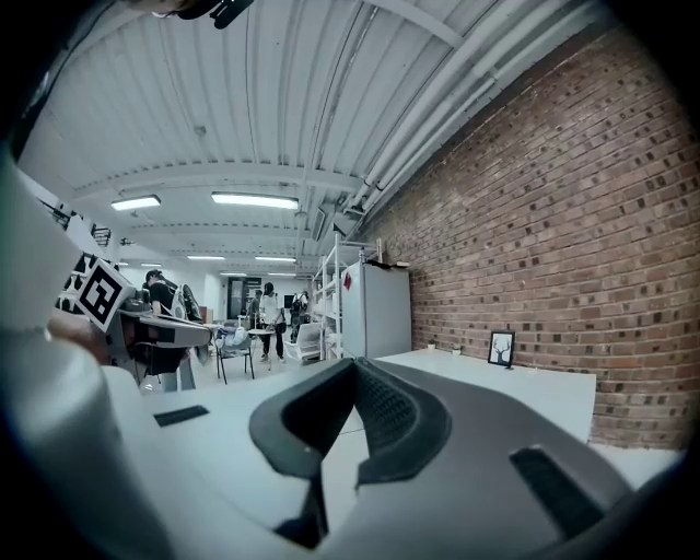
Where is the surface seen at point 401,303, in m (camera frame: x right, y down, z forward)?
(0.457, 0.221, 1.534)

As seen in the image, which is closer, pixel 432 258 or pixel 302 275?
pixel 432 258

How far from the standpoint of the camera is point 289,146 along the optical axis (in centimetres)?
156.1

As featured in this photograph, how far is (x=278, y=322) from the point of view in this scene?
10.197 ft

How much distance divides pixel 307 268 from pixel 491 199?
14.096 ft

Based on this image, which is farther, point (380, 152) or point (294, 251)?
point (294, 251)

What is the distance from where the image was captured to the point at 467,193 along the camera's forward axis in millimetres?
1025

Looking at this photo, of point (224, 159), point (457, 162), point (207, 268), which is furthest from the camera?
point (207, 268)

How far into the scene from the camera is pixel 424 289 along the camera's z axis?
1.484 metres

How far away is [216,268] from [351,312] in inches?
184.58

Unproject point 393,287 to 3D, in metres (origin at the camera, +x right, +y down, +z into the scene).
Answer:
(0.368, 0.064, 1.524)

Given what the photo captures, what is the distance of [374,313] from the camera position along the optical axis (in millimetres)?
1413

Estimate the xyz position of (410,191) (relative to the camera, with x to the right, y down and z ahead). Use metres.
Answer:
(0.636, -0.988, 1.679)

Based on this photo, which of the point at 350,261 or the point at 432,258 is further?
the point at 350,261

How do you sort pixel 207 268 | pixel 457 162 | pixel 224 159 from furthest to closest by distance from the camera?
pixel 207 268
pixel 224 159
pixel 457 162

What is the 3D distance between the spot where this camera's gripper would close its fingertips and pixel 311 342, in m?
2.524

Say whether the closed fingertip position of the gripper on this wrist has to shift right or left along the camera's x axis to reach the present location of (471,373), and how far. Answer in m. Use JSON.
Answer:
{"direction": "right", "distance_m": 0.672}

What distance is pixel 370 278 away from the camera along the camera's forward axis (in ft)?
4.744

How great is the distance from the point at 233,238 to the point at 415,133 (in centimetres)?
449.8

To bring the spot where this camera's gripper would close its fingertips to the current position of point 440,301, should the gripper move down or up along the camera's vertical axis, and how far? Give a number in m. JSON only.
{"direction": "down", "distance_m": 0.124}

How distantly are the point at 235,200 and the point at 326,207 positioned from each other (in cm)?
137.0

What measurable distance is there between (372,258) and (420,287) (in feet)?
3.163

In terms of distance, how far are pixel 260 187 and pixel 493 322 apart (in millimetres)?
3203

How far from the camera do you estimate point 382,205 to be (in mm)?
2286

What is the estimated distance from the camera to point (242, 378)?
2070 mm

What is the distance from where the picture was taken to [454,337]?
1141 mm

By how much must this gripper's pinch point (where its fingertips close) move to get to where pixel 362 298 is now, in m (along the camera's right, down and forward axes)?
(0.082, 0.097, 1.282)
